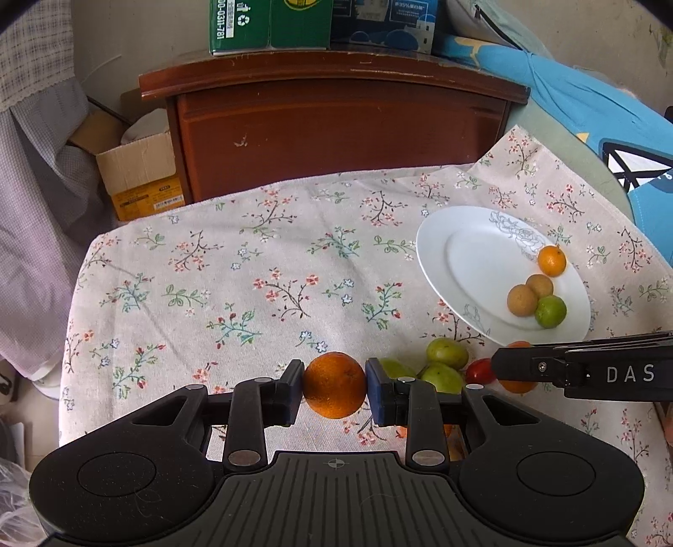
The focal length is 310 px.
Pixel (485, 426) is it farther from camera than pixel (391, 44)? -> Nope
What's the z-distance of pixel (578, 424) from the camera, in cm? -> I'd say 18.1cm.
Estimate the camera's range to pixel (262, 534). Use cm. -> Roughly 3.9cm from the viewpoint.
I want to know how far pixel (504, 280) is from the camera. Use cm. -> Its depth is about 28.1cm.
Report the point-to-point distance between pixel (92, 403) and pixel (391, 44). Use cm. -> It comes to 64.4cm.
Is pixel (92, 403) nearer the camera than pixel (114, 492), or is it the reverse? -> Looks like pixel (114, 492).
